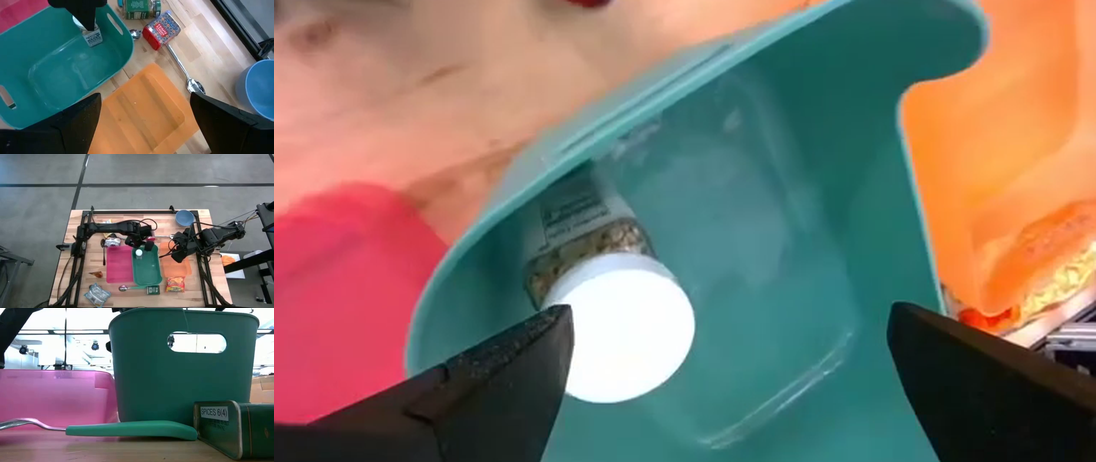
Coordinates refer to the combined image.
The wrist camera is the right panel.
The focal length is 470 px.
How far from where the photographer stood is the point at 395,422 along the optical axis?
0.186ft

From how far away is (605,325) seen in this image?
0.420 ft

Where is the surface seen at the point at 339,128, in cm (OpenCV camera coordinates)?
(-13.4, -4.0, 18.1)

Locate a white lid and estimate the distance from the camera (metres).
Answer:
[614, 330], 0.130 metres

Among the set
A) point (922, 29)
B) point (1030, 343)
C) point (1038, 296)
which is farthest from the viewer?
point (1030, 343)

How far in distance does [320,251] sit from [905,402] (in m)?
0.32

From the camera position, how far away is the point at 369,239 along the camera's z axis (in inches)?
7.81

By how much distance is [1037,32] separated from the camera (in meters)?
0.29

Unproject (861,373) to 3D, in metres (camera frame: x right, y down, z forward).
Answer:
(0.120, 0.097, 0.312)

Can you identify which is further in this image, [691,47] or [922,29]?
[691,47]

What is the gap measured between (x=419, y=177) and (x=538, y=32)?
79 millimetres

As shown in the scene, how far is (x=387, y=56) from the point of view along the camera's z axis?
0.18 m

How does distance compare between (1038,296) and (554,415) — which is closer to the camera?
(554,415)

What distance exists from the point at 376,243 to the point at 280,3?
0.09 meters

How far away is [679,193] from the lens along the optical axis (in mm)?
240

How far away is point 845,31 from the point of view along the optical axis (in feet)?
0.47

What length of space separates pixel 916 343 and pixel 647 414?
0.22 m

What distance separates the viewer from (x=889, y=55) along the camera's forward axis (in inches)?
5.94
